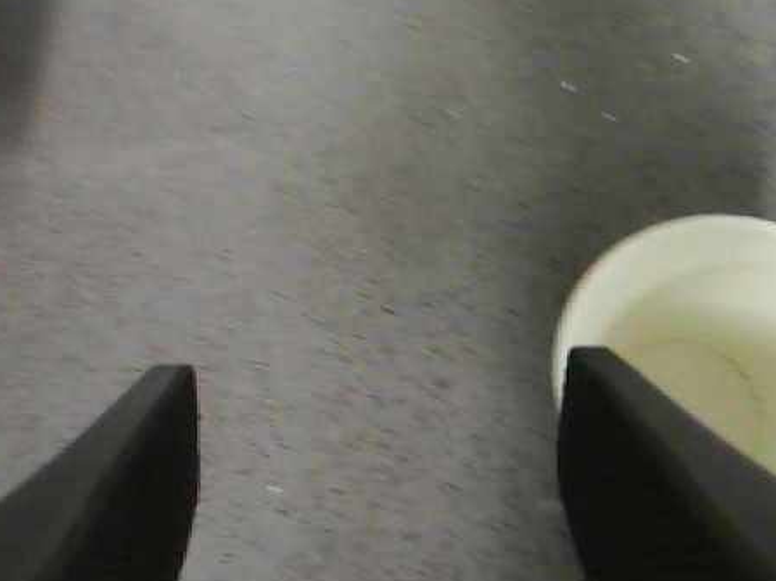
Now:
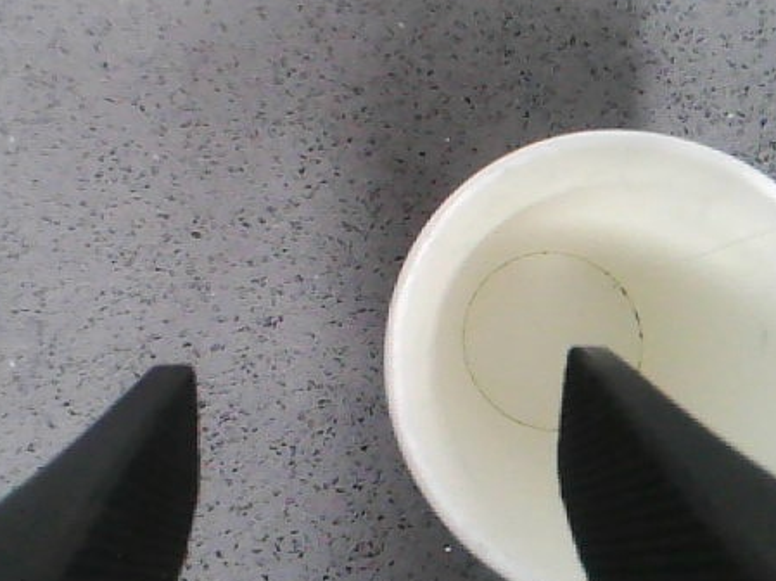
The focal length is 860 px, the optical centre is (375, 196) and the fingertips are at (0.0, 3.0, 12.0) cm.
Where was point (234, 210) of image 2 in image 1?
[419, 293]
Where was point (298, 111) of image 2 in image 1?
[474, 219]
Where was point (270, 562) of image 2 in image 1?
out of view
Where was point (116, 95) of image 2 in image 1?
[334, 202]
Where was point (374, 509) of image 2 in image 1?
[523, 546]
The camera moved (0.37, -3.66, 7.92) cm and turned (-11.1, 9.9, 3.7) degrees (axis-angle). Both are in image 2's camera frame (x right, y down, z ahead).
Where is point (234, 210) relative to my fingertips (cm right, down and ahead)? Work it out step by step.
Same point in image 1: (419, 293)
Lens distortion: small
Without the rotation = (419, 293) rotated by (11.1, -9.9, -3.7) degrees = (270, 127)
Disparity in y = 127 − 210 = -83 px
Pixels from centre = 127 − 196 = -69 px
Depth = (focal length × move down − pixels from centre × move ahead) ÷ disparity = (860 × (-3.66) − (-69) × 7.92) ÷ (-83) = (-3147.6 − (-546.48)) ÷ (-83) = -2601.12 ÷ (-83) = 31.3 cm
Right of the camera = (x − centre x) × depth ÷ focal length = (234 − 375) × 31.3 ÷ 860 = -5.1 cm
Down from the camera = (y − centre y) × depth ÷ focal length = (210 − 196) × 31.3 ÷ 860 = 0.5 cm
From the fingertips = (right, down, depth) − fingertips = (-5.1, 0.5, 31.3) − (0.0, 3.0, 12.0) = (-5.1, -2.5, 19.3) cm
Between the fingers? no
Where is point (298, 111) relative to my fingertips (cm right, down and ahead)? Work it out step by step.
Same point in image 1: (474, 219)
Lens distortion: small
Without the rotation = (474, 219) rotated by (11.1, -9.9, -3.7) degrees = (321, 49)
Disparity in y = 49 − 111 = -62 px
Pixels from centre = 49 − 196 = -147 px
Depth = (focal length × move down − pixels from centre × move ahead) ÷ disparity = (860 × (-3.66) − (-147) × 7.92) ÷ (-62) = (-3147.6 − (-1164.24)) ÷ (-62) = -1983.36 ÷ (-62) = 32.0 cm
Right of the camera = (x − centre x) × depth ÷ focal length = (298 − 375) × 32.0 ÷ 860 = -2.9 cm
Down from the camera = (y − centre y) × depth ÷ focal length = (111 − 196) × 32.0 ÷ 860 = -3.2 cm
From the fingertips = (right, down, depth) − fingertips = (-2.9, -3.2, 32.0) − (0.0, 3.0, 12.0) = (-2.9, -6.2, 20.0) cm
Between the fingers? no
